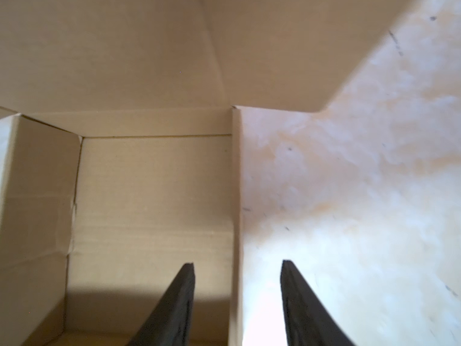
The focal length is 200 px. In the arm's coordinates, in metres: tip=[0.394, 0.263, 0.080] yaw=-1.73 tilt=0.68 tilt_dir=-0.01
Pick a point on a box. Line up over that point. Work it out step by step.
Box: pixel (123, 67)
Going straight down, the gripper lands at: (239, 257)
Offset right in the picture ≈ -0.042 m
Offset up in the picture ≈ 0.082 m
Picture right, in the arm's axes = (cos(yaw), sin(yaw)) = (cos(-1.73), sin(-1.73)) = (-0.159, -0.987)
Picture up, in the arm's axes = (-sin(yaw), cos(yaw)) = (0.987, -0.159)
Move = offset right × picture right + offset up × picture up = -0.042 × (-0.159, -0.987) + 0.082 × (0.987, -0.159) = (0.088, 0.028) m
Goal = tip + move = (0.394, 0.263) + (0.088, 0.028) = (0.482, 0.291) m
Length of the move = √(0.088² + 0.028²) = 0.092 m
Already lined up (within 0.02 m)? 0.092 ≥ 0.02, so no
